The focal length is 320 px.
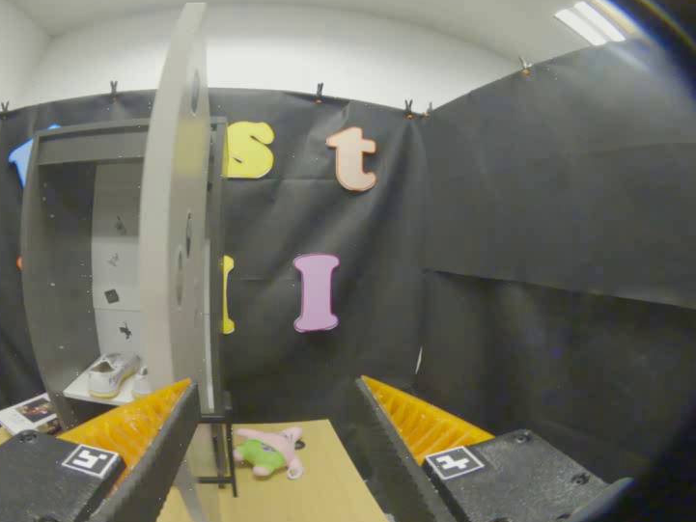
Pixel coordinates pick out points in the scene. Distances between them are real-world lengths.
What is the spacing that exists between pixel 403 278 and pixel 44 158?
3.902ft

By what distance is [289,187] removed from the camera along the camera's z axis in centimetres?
103.5

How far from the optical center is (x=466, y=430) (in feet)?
0.320

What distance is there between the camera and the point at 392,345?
1.207 m

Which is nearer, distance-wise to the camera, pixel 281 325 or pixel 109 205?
pixel 109 205

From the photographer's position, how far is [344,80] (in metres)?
1.133

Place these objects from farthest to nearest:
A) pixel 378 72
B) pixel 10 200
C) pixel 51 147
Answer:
pixel 378 72 → pixel 10 200 → pixel 51 147

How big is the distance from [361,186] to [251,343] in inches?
29.51

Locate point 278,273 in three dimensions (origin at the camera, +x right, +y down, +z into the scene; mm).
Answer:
(-229, 48, 1029)

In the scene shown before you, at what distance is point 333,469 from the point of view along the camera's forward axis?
2.263 feet

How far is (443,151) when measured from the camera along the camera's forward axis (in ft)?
3.683

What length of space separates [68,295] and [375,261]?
0.983 meters

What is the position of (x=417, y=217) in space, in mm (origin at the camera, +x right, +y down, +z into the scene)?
(279, -193, 1221)

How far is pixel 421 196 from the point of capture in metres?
1.226

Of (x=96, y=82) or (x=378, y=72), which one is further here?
(x=378, y=72)

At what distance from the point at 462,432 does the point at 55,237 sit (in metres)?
0.748

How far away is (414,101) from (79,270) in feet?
4.738

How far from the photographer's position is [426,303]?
1264 millimetres

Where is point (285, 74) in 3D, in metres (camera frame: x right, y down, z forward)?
(-0.198, -0.864, 1.051)

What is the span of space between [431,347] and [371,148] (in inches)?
36.14

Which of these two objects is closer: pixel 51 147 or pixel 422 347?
pixel 51 147

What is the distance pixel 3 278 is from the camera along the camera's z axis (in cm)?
60.3

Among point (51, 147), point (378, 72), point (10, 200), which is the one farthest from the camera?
point (378, 72)
